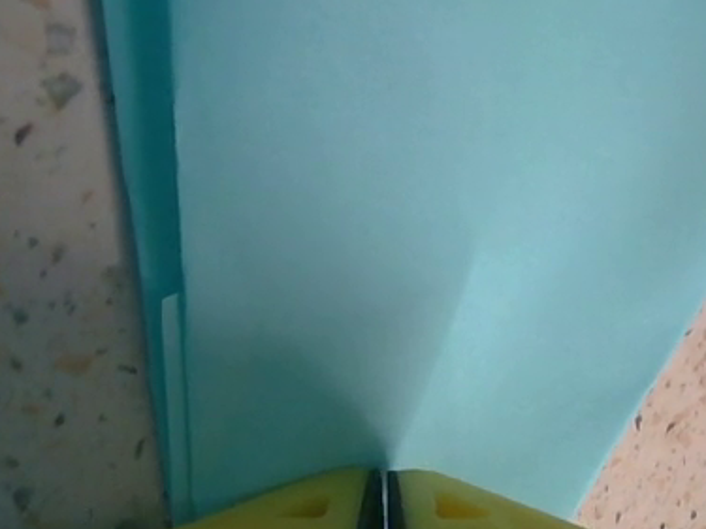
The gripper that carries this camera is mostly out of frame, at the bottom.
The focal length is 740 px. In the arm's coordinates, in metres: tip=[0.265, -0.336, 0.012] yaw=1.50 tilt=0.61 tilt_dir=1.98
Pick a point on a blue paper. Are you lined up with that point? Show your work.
Blue paper: at (465, 119)
Going straight down, the gripper lands at: (372, 498)
Offset right in the image ≈ 0.009 m
Offset up in the image ≈ 0.049 m
Image right, in the arm's axes = (cos(yaw), sin(yaw)) = (cos(1.50), sin(1.50)) = (0.071, 0.997)
Image up, in the arm's axes = (-sin(yaw), cos(yaw)) = (-0.997, 0.071)
Move = offset right * image right + offset up * image up = 0.009 * (0.071, 0.997) + 0.049 * (-0.997, 0.071) = (-0.048, 0.012) m
Target = tip + move = (0.265, -0.336) + (-0.048, 0.012) = (0.217, -0.324) m
Length of the move = sqrt((-0.048)^2 + 0.012^2) = 0.049 m
Lined up (within 0.02 m)? 0.049 >= 0.02, so no
